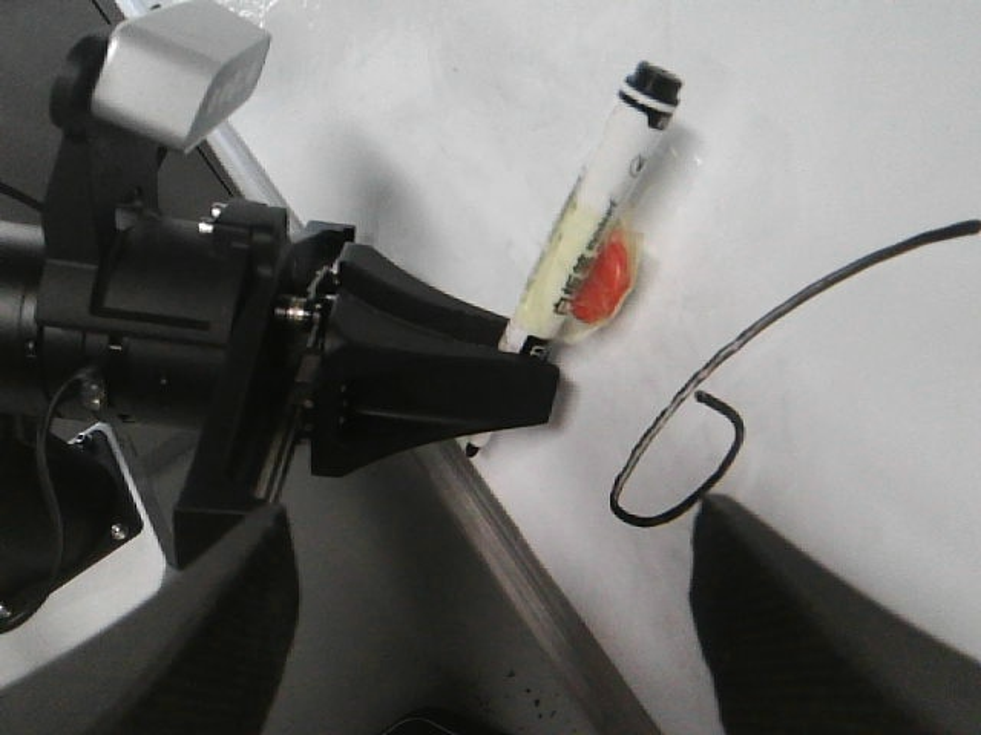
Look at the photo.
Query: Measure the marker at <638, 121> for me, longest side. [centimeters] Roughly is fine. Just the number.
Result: 9
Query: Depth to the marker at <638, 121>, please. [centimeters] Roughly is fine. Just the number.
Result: 19
